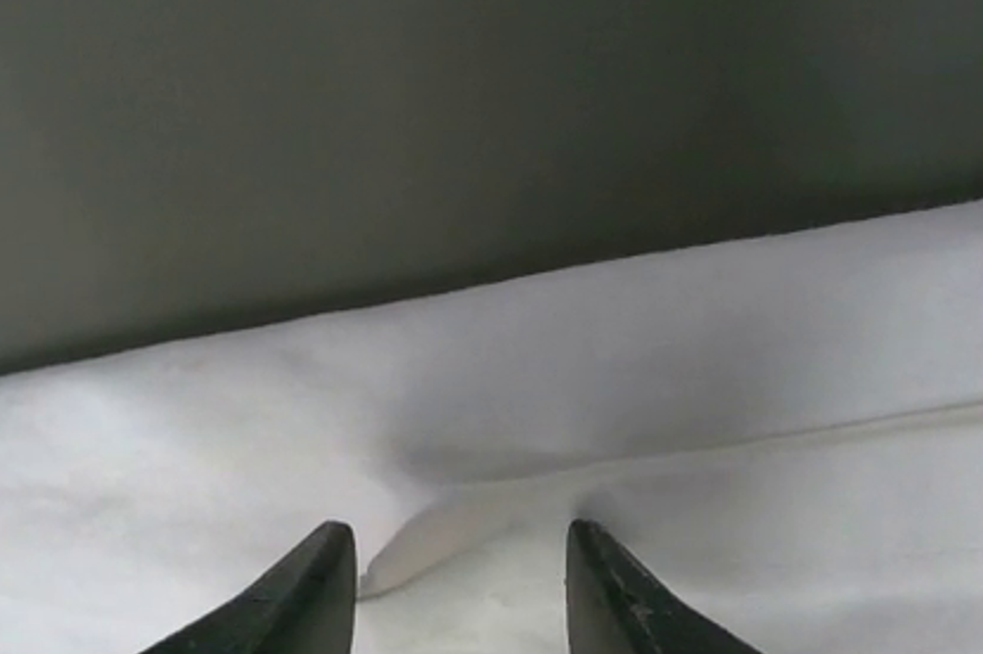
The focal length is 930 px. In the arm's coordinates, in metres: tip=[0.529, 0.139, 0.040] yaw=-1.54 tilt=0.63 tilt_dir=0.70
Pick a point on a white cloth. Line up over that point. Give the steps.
White cloth: at (924, 449)
Where the gripper would land: (471, 513)
Error right in the picture ≈ 0.065 m
Error up in the picture ≈ 0.024 m
Picture right, in the arm's axes = (cos(yaw), sin(yaw)) = (cos(-1.54), sin(-1.54)) = (0.031, -1.000)
Picture up, in the arm's axes = (-sin(yaw), cos(yaw)) = (1.000, 0.031)
Move = error right × picture right + error up × picture up = 0.065 × (0.031, -1.000) + 0.024 × (1.000, 0.031) = (0.026, -0.064) m
Goal = tip + move = (0.529, 0.139) + (0.026, -0.064) = (0.555, 0.075) m
Length of the move = √(0.026² + (-0.064)²) = 0.069 m
Lined up already (within 0.02 m)? 0.069 ≥ 0.02, so no
